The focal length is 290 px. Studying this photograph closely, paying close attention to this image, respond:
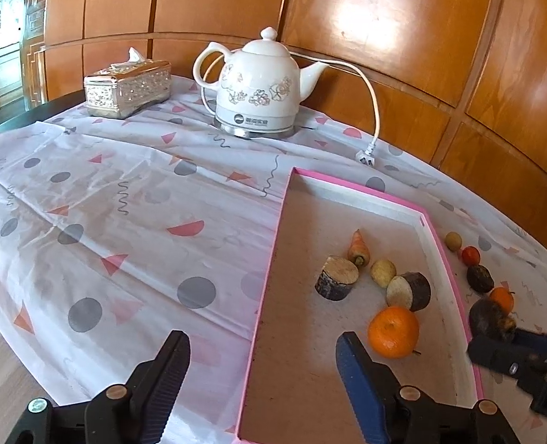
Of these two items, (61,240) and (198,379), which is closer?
(198,379)

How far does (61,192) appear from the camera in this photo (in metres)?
0.282

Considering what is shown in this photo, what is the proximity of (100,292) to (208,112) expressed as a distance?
44.4 cm

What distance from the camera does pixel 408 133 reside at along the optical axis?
504 millimetres

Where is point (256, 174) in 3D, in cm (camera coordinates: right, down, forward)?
(-2.2, -6.3, 37.3)

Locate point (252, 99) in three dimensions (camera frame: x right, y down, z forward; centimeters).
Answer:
(-3.1, -19.8, 43.1)

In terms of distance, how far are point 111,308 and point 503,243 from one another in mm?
560

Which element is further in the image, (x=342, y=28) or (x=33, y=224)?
(x=342, y=28)

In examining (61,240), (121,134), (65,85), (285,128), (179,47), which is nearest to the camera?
(61,240)

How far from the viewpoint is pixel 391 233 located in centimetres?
32.7

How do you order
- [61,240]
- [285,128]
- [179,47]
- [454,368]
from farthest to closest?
[179,47] → [285,128] → [61,240] → [454,368]

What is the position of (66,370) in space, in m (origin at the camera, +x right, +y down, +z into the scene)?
(-0.157, 0.107, 0.151)

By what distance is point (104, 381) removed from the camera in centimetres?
14.7

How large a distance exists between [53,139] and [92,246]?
33.8 cm

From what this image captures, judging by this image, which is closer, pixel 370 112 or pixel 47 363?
pixel 47 363

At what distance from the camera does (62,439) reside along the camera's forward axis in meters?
0.047

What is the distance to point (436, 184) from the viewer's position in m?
0.468

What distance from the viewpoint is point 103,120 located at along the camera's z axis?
0.459 meters

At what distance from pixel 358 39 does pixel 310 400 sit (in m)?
0.570

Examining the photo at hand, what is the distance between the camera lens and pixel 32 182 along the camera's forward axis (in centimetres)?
29.1

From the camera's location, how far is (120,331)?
173 mm

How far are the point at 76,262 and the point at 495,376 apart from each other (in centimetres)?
42.6

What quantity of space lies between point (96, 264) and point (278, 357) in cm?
17.1
